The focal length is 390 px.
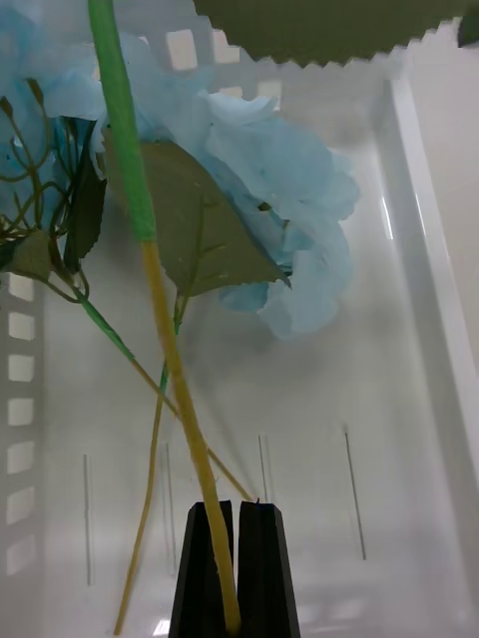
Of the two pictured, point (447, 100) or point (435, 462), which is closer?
point (435, 462)

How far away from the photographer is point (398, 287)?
0.24 metres

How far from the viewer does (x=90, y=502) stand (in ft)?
0.76

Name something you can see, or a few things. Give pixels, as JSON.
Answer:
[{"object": "blue hydrangea", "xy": [280, 208]}]

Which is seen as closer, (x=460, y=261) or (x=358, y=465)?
(x=358, y=465)

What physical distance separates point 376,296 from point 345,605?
17.6 cm

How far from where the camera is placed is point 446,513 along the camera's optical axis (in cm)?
21.7

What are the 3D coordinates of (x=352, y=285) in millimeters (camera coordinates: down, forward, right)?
(-21, 249, 73)

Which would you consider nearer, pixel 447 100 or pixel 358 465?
pixel 358 465

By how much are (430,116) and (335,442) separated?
0.791ft

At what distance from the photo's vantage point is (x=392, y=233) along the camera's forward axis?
0.825ft

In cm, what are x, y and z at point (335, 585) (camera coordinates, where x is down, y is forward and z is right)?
(14.7, 21.3, 5.4)

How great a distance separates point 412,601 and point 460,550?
3.8 cm

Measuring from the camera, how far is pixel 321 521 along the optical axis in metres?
0.22

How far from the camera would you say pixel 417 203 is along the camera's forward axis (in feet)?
0.74

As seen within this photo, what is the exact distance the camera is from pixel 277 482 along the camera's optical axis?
229 millimetres

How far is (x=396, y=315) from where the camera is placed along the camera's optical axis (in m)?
0.24

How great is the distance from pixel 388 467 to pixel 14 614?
215mm
